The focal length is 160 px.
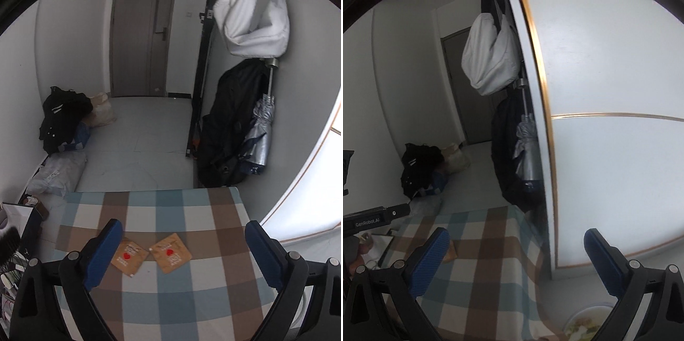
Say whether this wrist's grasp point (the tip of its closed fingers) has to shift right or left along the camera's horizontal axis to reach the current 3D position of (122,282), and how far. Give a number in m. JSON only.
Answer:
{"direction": "left", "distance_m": 0.101}

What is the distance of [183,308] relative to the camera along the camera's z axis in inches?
8.01

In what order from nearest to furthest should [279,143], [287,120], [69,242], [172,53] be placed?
[69,242], [287,120], [279,143], [172,53]

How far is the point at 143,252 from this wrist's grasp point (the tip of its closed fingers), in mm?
200

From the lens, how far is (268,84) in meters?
0.334

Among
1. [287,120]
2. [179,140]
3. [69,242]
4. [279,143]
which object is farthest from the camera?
[179,140]

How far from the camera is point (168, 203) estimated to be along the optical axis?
0.371 meters

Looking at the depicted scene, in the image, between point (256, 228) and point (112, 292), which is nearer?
point (256, 228)

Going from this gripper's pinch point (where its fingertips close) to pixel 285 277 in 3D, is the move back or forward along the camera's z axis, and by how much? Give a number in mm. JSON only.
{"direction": "back", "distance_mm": 80}

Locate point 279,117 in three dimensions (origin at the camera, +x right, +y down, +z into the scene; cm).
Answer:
(28.3, -14.6, 33.8)

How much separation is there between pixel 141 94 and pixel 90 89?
82.5 cm

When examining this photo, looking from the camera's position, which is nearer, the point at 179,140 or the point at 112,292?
the point at 112,292

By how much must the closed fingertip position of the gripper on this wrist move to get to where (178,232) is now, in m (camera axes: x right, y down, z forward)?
(0.007, 0.086, 0.189)

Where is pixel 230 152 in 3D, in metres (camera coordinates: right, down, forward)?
(0.179, -0.055, 0.461)

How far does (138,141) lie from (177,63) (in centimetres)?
144.9

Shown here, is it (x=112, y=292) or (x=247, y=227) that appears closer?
(x=247, y=227)

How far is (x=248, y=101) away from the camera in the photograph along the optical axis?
0.363 meters

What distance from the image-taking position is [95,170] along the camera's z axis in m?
1.054

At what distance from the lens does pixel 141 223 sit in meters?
0.329

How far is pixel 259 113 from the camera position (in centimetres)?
36.2

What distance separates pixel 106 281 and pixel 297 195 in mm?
487

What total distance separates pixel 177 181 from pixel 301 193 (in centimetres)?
75.6

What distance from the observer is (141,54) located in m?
1.836

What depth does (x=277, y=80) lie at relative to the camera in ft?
1.054

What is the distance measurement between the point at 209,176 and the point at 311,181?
1.072ft

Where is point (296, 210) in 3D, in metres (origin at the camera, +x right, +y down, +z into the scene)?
(0.391, 0.122, 0.382)

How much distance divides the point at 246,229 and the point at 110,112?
5.416 feet
